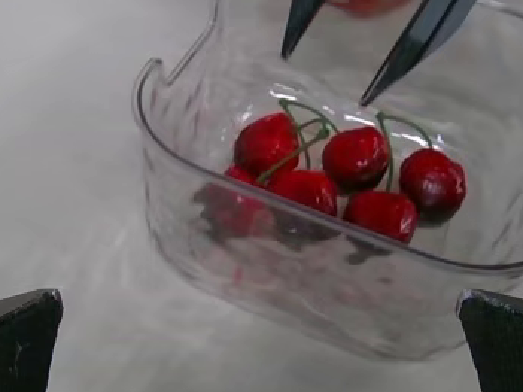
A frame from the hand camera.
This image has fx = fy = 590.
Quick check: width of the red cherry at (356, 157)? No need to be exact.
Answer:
About 3 cm.
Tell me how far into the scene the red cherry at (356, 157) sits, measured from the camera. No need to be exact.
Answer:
About 25 cm.
